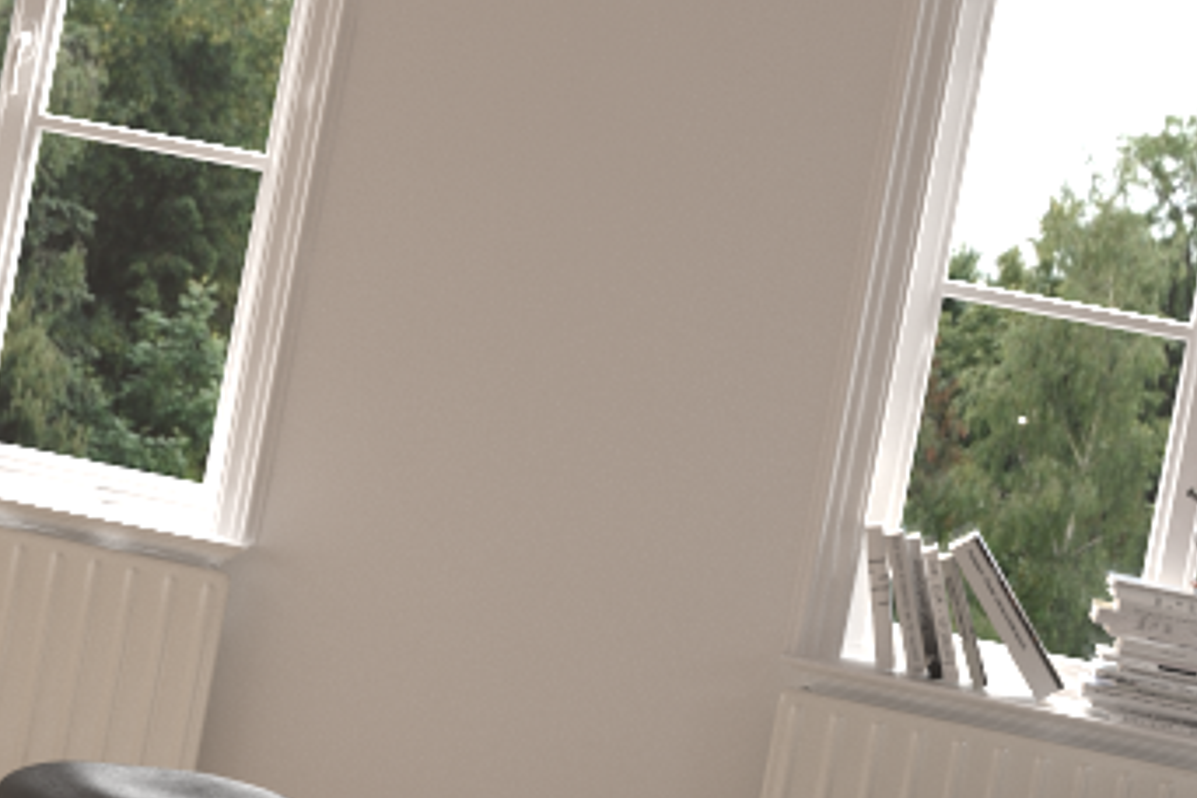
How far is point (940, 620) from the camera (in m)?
5.213
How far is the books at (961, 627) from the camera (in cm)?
525.3
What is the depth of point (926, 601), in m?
5.213
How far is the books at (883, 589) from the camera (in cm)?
528.4
